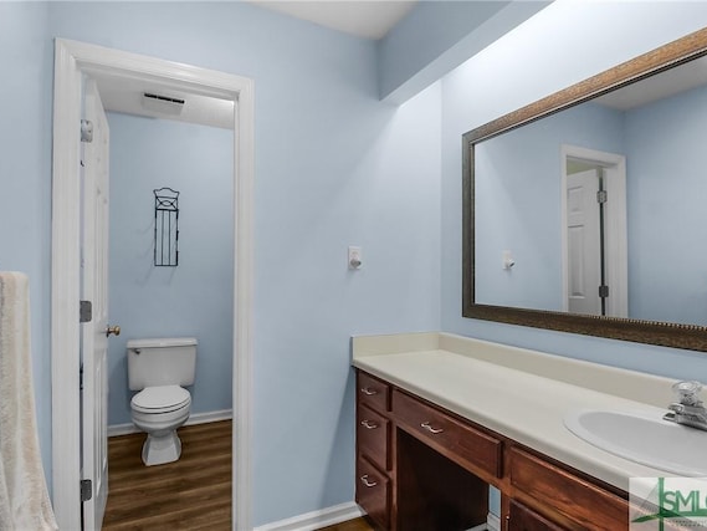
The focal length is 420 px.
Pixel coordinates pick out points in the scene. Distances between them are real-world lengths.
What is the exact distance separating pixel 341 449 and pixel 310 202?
1.24 m

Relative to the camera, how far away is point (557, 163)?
1731mm

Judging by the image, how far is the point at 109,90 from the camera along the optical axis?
2774mm

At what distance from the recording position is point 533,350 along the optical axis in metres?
1.80

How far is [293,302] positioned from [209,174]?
1.95 metres

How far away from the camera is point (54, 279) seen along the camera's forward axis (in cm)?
159

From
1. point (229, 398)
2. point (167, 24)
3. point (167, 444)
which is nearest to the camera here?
point (167, 24)

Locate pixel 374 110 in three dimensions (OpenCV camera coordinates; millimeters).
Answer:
(111, -812, 2198)

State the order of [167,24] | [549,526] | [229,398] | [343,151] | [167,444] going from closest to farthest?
1. [549,526]
2. [167,24]
3. [343,151]
4. [167,444]
5. [229,398]

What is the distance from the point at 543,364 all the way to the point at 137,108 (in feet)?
10.3

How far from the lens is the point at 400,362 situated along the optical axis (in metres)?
2.01

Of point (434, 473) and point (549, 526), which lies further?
point (434, 473)

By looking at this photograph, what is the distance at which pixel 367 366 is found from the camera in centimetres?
198

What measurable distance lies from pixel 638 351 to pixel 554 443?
0.60 meters

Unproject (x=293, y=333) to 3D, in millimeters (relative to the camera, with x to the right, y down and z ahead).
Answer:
(-283, 325, 2004)

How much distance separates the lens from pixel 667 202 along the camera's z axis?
133cm

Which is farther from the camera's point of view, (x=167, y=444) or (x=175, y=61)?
(x=167, y=444)

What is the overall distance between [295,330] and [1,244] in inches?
45.4

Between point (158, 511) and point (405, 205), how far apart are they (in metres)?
2.04

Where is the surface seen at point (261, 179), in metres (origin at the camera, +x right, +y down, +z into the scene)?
(-0.42, -0.39, 1.93)

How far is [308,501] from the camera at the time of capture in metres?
2.04

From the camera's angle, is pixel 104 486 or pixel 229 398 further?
pixel 229 398

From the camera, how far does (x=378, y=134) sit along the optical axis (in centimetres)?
221
